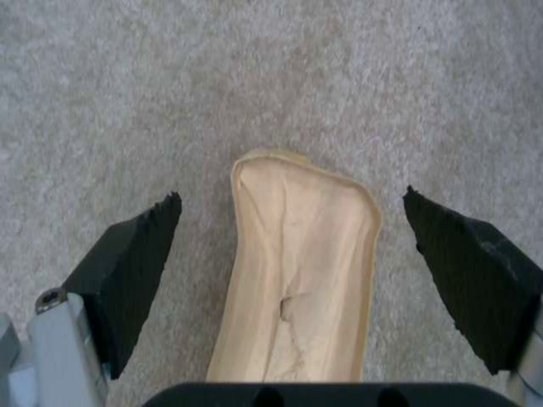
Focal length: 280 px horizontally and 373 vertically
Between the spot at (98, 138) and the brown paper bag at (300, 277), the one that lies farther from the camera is the spot at (98, 138).
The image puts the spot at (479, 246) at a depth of 3.3 inches.
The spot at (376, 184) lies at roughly 10.1 inches from the camera.
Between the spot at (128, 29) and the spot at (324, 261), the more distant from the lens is the spot at (128, 29).
